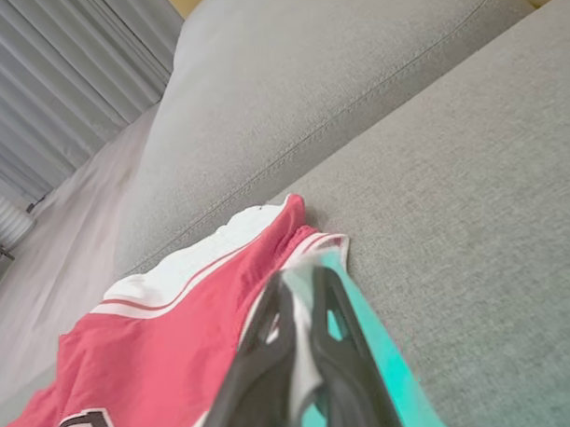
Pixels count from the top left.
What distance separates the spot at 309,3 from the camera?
I'd estimate 0.719 m.
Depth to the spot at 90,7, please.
About 3.217 m.
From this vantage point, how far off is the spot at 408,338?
Its depth is about 0.153 m.
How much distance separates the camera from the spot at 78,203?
It's roughly 2.754 m from the lens.
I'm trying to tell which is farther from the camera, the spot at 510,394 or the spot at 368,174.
I think the spot at 368,174.
